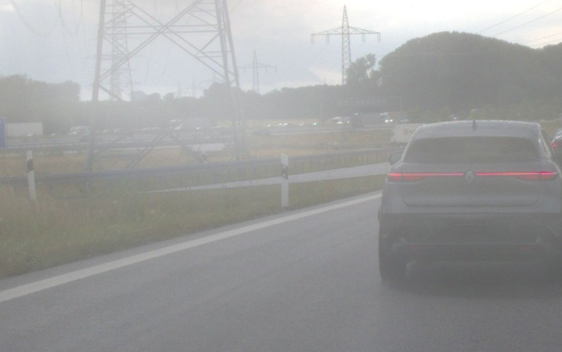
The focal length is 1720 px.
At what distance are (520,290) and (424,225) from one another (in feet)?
3.25

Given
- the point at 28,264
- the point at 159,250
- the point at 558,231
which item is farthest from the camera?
the point at 159,250

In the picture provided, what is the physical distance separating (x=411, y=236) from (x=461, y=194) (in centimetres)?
56

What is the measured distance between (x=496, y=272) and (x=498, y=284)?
108 millimetres

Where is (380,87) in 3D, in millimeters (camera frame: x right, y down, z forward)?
(862, -764, 14903)

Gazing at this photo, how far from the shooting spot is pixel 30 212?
95.9 feet

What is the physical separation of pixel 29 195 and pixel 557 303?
1644 cm

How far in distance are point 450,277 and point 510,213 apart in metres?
0.75

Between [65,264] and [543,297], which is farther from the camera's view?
[65,264]

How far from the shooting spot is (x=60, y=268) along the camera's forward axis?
1841cm

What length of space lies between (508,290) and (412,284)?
0.82 metres

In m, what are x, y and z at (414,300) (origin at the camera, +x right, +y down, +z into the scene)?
(1.14, 1.07, 14.80)

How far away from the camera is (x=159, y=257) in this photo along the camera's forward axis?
19551mm

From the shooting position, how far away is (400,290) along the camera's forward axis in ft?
48.3

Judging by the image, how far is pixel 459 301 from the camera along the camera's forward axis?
14.7 m

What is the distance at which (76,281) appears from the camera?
53.8ft

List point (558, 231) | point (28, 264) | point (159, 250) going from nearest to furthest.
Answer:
point (558, 231) < point (28, 264) < point (159, 250)

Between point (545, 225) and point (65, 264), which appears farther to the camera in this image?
point (65, 264)

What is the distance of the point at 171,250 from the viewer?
20.3 metres

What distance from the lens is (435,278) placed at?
14.8 m

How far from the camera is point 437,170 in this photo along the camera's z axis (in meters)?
14.8

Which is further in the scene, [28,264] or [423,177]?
[28,264]

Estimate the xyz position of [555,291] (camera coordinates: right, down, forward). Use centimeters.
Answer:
(233, 98, 1462)
